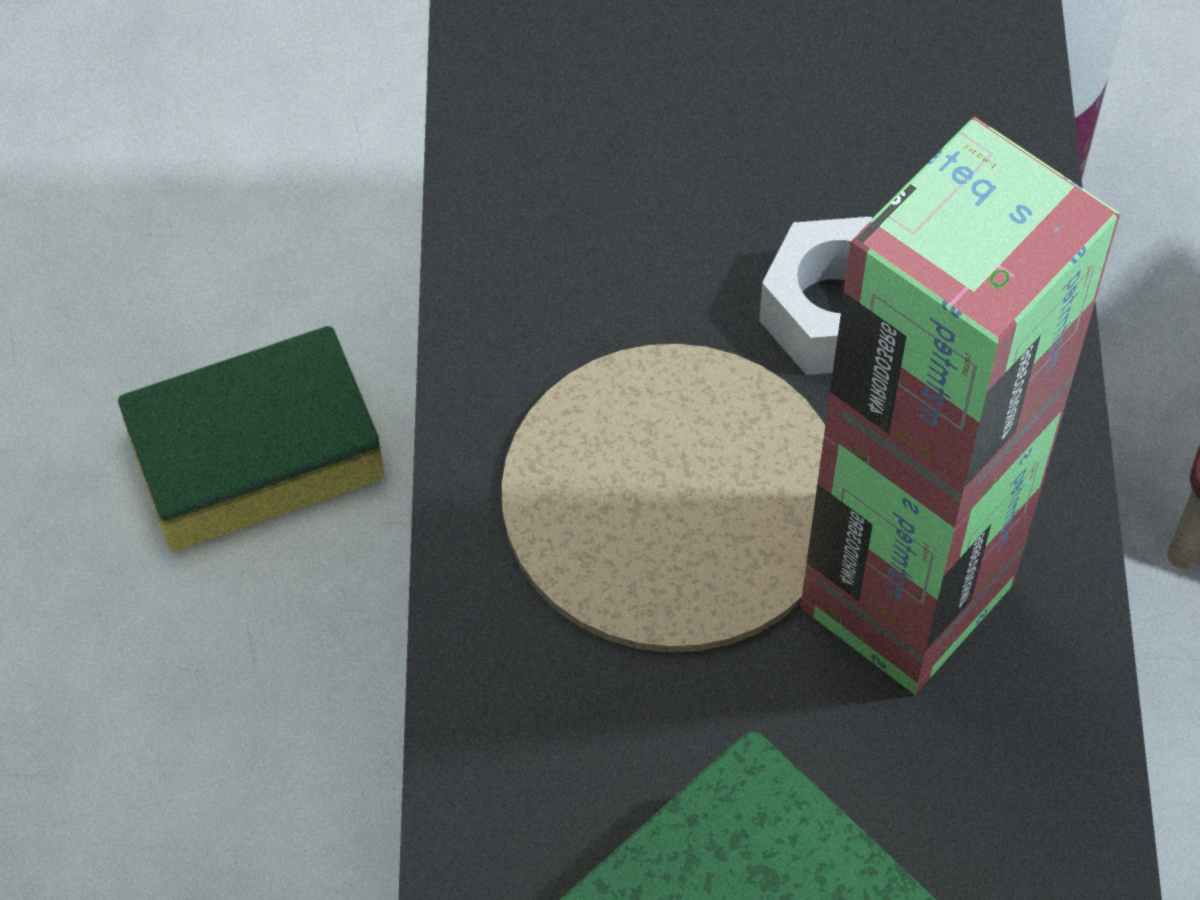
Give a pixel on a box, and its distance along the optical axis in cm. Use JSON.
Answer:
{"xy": [948, 396], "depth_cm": 59.1}

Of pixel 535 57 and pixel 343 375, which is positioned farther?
pixel 343 375

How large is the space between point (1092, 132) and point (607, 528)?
1.115ft

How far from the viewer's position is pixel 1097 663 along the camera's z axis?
721 millimetres

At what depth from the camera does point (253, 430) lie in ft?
3.395

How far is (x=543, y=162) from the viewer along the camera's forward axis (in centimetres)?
80.2

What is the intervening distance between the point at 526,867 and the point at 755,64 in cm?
26.6

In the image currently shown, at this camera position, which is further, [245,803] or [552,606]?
[245,803]

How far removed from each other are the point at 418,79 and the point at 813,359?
44.2cm

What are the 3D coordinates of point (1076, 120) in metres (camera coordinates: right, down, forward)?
(0.170, -0.118, 0.962)

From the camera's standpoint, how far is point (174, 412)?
3.408 ft

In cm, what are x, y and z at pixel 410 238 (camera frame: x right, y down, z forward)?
(-7.8, -8.7, 111.6)

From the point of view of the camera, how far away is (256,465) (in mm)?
1027

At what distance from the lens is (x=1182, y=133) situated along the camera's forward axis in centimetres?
114.1

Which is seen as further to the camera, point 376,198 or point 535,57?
point 376,198

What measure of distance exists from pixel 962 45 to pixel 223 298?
390 millimetres

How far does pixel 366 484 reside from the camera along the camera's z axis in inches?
41.58

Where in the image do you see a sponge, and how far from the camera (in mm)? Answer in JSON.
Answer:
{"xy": [252, 437], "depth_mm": 1033}

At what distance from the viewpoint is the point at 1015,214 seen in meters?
0.576
